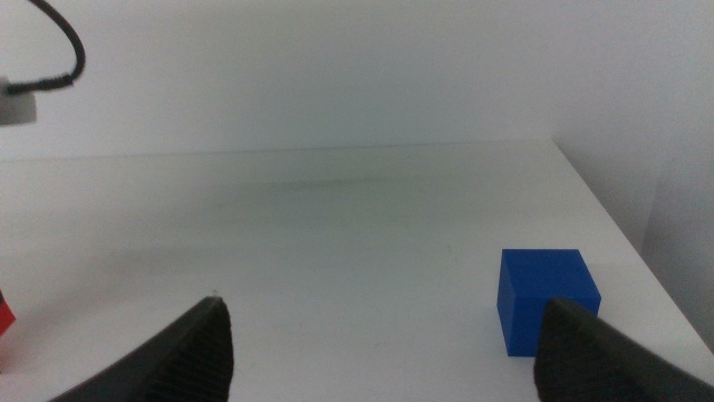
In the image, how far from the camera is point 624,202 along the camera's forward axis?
699 mm

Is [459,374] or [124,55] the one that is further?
[124,55]

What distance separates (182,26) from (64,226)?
26.1 centimetres

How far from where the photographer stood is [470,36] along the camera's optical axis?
1.951ft

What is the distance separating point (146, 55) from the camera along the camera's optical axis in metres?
0.61

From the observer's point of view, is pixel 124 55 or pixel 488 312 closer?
pixel 488 312

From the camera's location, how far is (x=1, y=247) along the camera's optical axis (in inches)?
18.61

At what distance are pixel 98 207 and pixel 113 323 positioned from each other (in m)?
0.20

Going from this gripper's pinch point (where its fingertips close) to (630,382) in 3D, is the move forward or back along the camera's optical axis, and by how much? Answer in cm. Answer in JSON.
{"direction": "back", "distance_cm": 3.8}

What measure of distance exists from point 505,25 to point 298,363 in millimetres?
451

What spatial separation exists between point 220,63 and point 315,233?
26.9 cm

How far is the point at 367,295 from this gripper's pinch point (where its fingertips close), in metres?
0.28

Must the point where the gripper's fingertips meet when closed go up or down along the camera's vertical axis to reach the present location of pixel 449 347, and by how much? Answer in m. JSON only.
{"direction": "down", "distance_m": 0.071}

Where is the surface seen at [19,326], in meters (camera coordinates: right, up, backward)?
(-0.253, -0.095, -0.378)

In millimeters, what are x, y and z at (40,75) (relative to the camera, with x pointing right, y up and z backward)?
(-388, 153, -621)

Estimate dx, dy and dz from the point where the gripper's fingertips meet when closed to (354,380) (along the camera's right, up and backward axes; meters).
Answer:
(-0.009, -0.086, -0.211)

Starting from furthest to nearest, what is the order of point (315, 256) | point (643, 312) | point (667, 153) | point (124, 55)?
point (667, 153)
point (124, 55)
point (315, 256)
point (643, 312)

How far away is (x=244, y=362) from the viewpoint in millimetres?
344

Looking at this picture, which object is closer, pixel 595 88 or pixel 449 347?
pixel 449 347

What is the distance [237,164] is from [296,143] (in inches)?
3.50

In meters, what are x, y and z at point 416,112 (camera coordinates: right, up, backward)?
(0.075, 0.111, -0.641)

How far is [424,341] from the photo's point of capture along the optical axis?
35.8cm

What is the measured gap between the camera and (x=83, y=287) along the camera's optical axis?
417 mm

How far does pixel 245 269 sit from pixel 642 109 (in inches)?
20.61

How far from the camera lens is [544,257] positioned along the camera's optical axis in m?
0.34

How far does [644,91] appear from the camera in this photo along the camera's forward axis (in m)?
0.62

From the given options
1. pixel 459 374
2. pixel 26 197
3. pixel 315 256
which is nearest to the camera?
pixel 459 374
